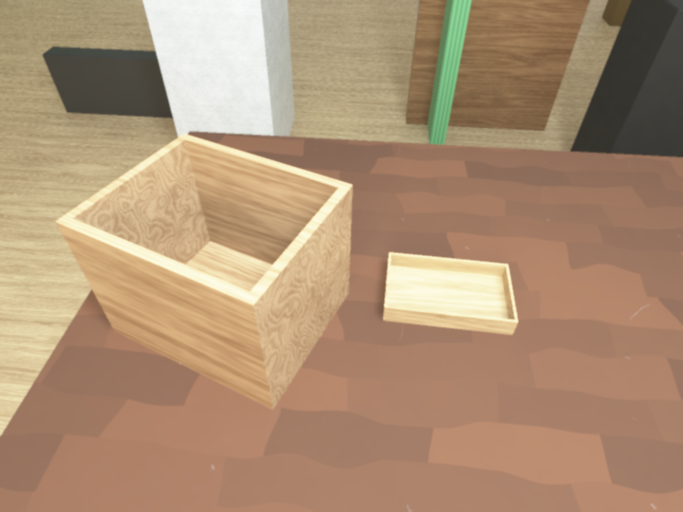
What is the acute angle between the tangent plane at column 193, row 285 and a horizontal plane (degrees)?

90

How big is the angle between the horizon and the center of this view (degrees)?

44

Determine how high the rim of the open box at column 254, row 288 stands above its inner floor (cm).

13.8

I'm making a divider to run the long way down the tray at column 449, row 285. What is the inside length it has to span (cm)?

12.9

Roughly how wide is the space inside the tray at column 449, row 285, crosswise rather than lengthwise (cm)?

7.8

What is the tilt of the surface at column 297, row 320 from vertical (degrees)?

0

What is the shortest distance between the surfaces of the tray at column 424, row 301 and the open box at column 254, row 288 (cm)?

4.0

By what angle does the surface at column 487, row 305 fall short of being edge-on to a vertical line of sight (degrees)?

90

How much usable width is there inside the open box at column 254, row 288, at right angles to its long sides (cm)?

13.8

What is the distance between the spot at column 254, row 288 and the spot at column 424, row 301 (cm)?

23.9

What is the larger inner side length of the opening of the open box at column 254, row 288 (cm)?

17.3

